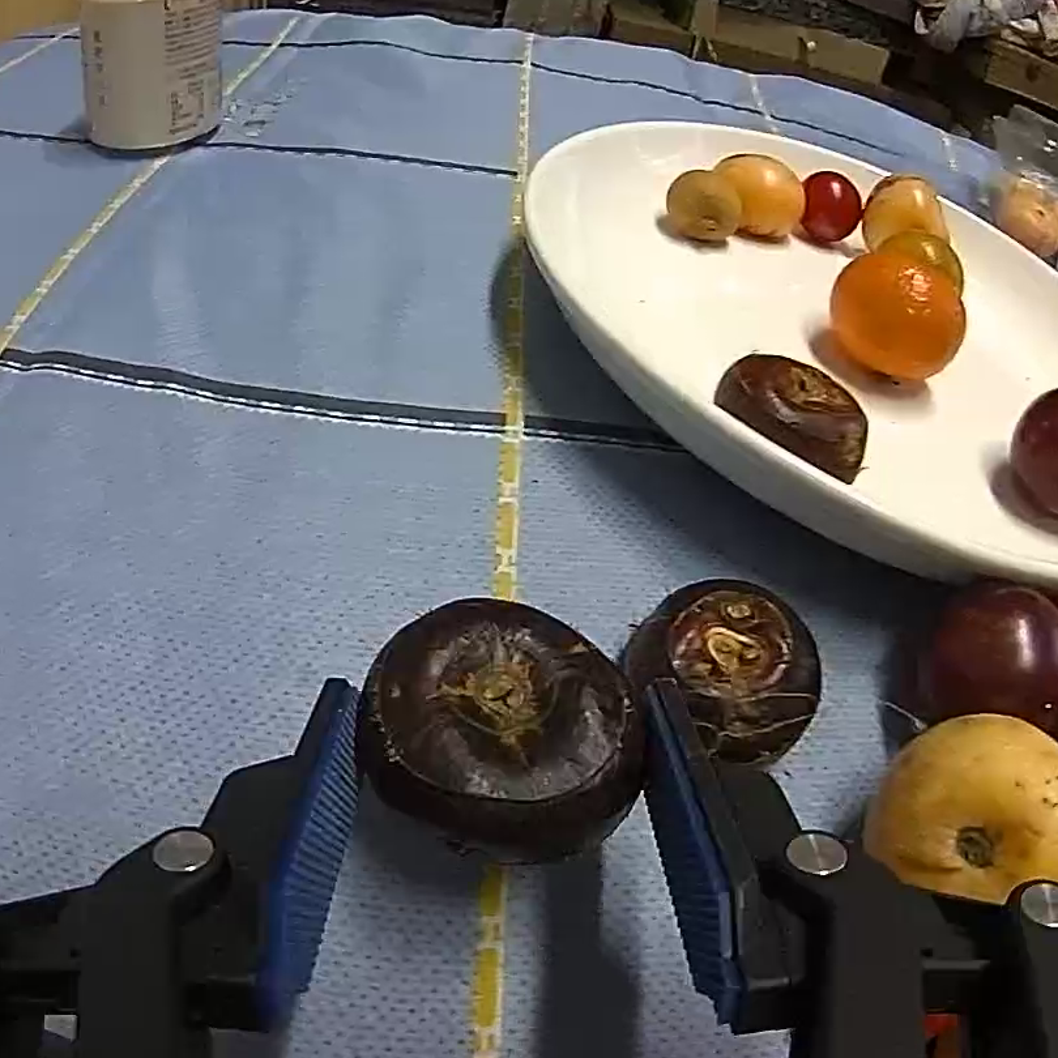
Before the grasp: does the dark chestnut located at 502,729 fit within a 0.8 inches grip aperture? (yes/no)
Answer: No.
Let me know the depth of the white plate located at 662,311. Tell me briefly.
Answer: Roughly 10.0 inches.
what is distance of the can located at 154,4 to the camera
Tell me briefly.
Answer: 10.2 inches from the camera.
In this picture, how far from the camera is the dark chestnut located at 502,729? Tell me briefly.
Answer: Somewhere near 4.3 inches.
